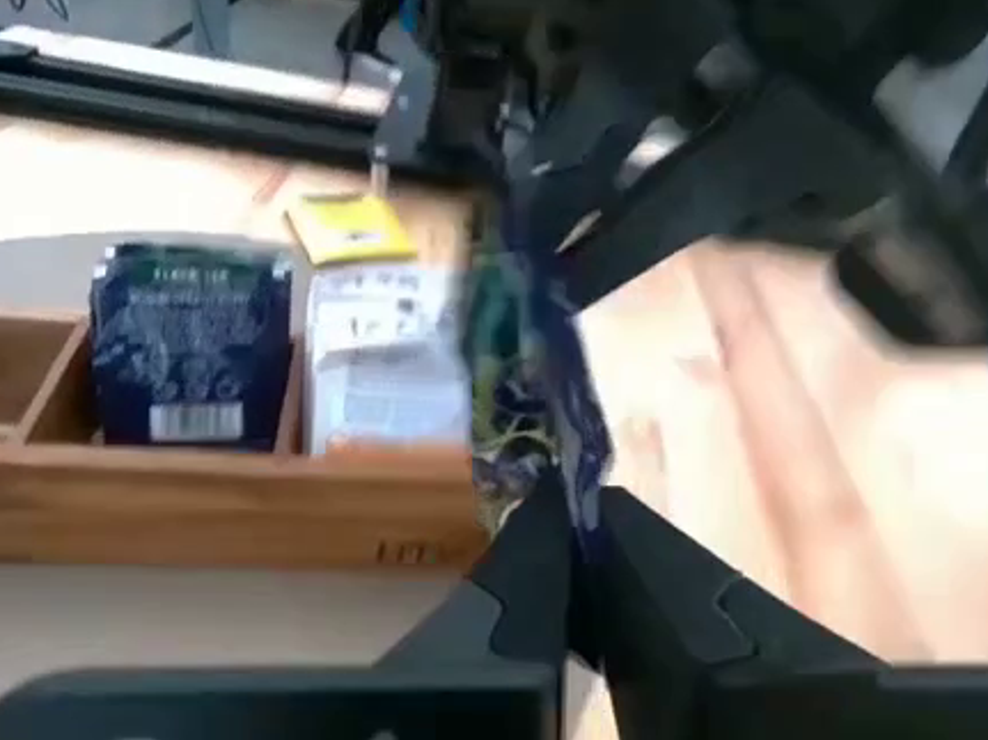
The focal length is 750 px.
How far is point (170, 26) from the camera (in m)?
2.850
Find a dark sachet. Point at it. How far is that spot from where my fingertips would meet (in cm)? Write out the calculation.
Where the fingertips would meet: pixel (584, 526), depth ≈ 11.0 cm
Dark sachet: pixel (191, 301), depth ≈ 25.6 cm
Ahead = object depth − fingertip depth = 25.6 − 11.0 = 14.6 cm
Right of the fingertips ≈ -12.2 cm
Down from the fingertips ≈ -5.2 cm
Distance = √(ahead² + right² + down²) = √(14.6² + (-12.2)² + (-5.2)²) = 19.7 cm
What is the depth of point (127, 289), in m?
0.251
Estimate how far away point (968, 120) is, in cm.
50.6
